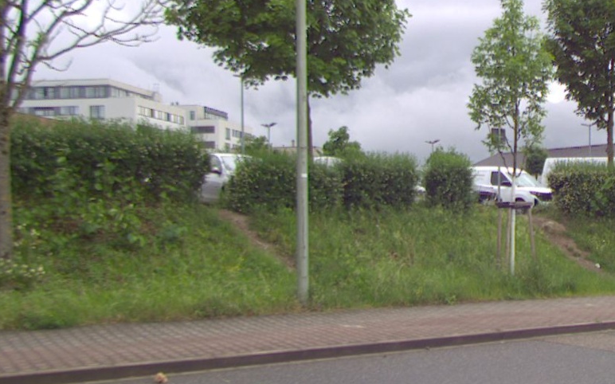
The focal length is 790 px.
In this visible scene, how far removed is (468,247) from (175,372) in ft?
34.6

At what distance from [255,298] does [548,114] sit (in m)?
7.71

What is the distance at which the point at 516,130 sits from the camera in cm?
1595

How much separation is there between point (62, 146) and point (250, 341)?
676cm

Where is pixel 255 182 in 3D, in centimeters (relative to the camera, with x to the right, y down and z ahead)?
(-100, -17, 1688)

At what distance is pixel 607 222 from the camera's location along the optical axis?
70.0 ft

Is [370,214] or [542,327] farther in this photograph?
[370,214]

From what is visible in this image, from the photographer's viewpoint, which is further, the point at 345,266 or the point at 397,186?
the point at 397,186

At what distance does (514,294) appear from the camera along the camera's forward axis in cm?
1440

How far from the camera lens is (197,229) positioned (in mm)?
15244

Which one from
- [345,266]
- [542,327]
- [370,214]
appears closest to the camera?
[542,327]

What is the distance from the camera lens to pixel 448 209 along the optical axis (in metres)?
19.0

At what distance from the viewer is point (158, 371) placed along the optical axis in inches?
331

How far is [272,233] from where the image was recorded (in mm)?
16109

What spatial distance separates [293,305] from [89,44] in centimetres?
474

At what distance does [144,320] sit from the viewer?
11181 mm

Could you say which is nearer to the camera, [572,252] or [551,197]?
[572,252]

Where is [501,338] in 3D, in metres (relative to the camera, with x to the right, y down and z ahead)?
(2.59, 1.91, 10.34)

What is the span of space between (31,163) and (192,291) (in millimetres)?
4157

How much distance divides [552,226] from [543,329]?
10.5 metres

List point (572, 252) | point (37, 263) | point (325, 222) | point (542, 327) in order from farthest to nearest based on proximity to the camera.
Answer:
point (572, 252), point (325, 222), point (37, 263), point (542, 327)

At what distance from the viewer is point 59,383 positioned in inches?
312

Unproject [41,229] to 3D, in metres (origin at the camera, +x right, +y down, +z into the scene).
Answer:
(-4.16, 0.61, 13.93)
